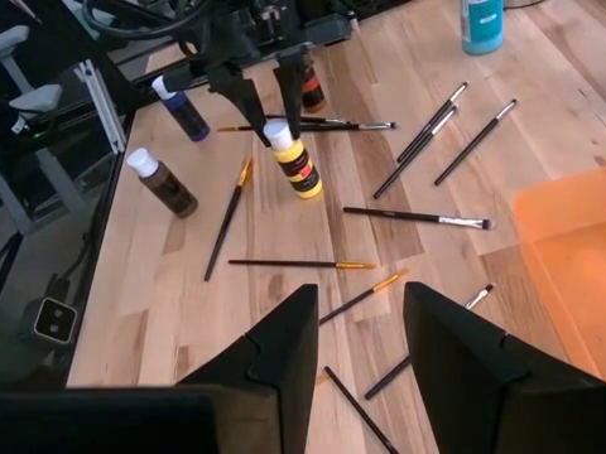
From this vantage point, how far off is the surface at (102, 249)? 0.559 metres
the depth at the surface at (107, 348)? 0.459 metres
What's the range from the camera to the surface at (486, 343)? 0.069 metres
What's the distance from my viewpoint to the surface at (590, 69)? 0.430 metres
How far does the surface at (551, 276) lie from the point of view of this shot? 0.325 metres
Which has the larger distance to the camera, the surface at (581, 288) or the surface at (505, 153)? the surface at (505, 153)
Quick check: how far is the surface at (590, 69) from the surface at (505, 153)? 0.146 metres
Find the real distance, not the image one, between the surface at (551, 276) and the surface at (581, 288). 0.023 metres
